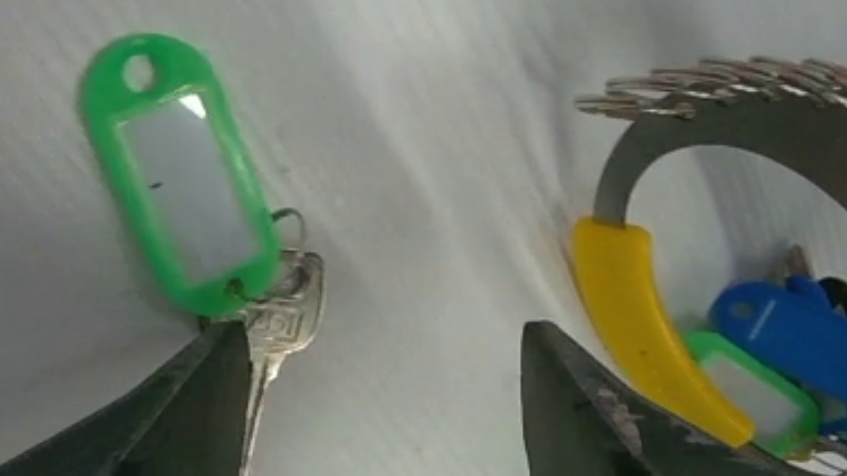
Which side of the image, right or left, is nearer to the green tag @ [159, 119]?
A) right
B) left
B)
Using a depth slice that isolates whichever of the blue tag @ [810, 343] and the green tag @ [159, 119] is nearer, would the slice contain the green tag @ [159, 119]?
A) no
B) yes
B)
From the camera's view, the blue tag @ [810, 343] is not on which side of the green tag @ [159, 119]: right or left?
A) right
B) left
B)
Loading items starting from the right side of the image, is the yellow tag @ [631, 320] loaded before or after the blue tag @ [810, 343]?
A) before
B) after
B)
